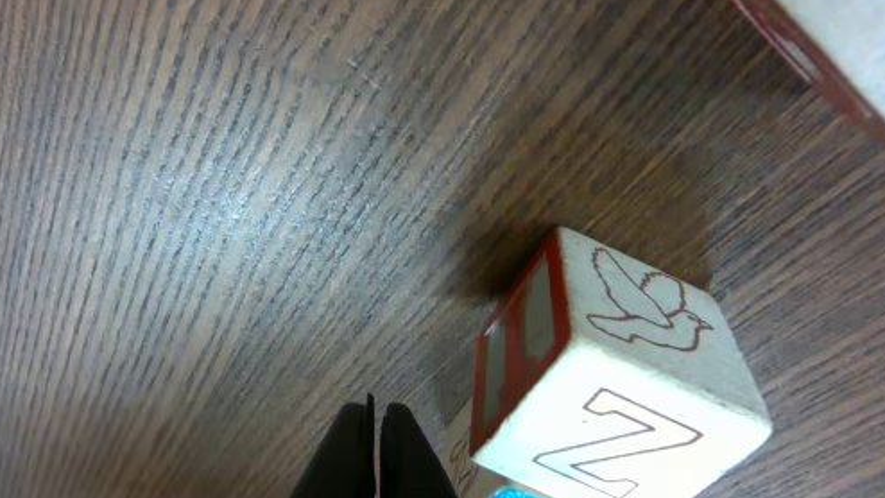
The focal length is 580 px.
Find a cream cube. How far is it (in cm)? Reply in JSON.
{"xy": [618, 418], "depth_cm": 7.8}
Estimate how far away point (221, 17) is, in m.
0.093
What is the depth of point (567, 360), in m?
0.076
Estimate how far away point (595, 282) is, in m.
0.087
